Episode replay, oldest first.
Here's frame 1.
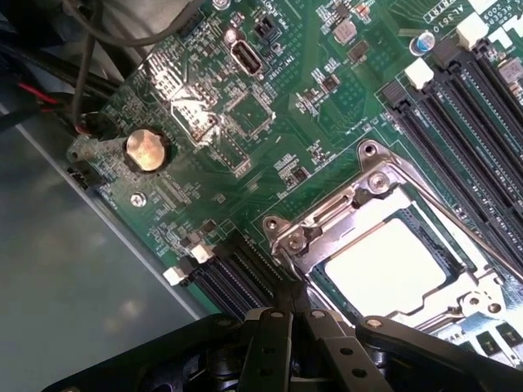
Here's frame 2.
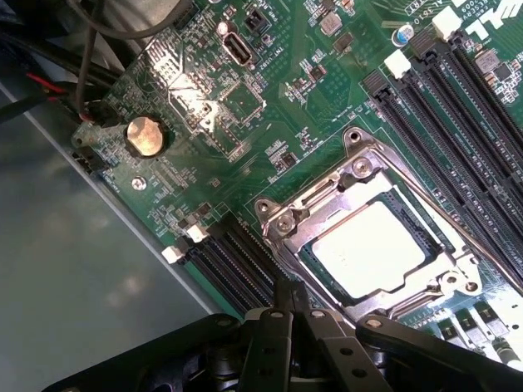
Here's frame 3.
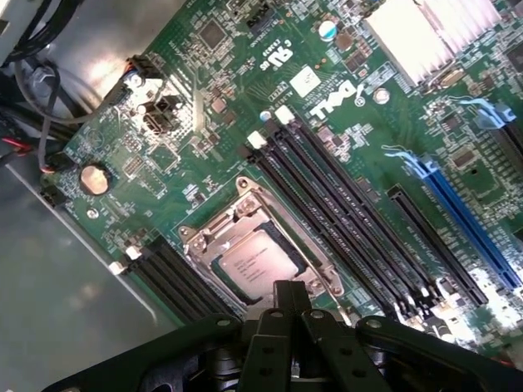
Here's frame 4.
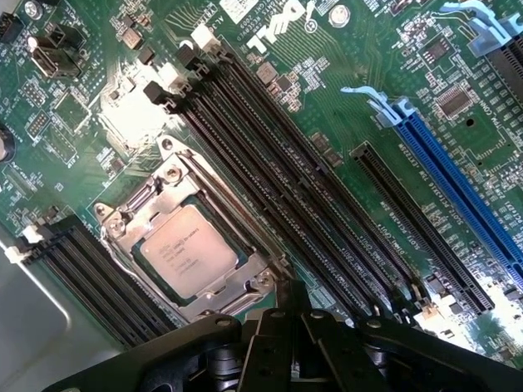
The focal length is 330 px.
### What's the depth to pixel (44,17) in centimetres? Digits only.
15.3

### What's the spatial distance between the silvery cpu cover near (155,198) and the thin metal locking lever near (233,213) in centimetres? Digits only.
3.9

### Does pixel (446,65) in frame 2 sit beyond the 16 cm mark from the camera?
nope

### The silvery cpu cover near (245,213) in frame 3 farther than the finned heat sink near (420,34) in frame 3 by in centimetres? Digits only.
5.4

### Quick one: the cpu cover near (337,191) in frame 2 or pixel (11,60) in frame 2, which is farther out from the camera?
pixel (11,60) in frame 2

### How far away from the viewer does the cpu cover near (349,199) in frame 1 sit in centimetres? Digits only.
14.2

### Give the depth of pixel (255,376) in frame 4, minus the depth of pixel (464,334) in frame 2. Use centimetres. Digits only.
-9.3

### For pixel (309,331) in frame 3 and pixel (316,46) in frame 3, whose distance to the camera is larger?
pixel (316,46) in frame 3

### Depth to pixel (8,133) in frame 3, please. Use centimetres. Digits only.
23.4

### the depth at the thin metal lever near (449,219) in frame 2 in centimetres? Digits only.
14.9

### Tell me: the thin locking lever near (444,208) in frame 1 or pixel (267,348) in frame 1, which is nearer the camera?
pixel (267,348) in frame 1

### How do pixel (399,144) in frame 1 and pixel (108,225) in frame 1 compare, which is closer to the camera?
pixel (399,144) in frame 1

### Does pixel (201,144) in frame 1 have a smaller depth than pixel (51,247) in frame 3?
yep

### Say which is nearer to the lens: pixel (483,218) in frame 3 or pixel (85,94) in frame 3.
pixel (483,218) in frame 3

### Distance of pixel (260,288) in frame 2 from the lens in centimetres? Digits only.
18.0

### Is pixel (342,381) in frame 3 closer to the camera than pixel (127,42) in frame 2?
yep

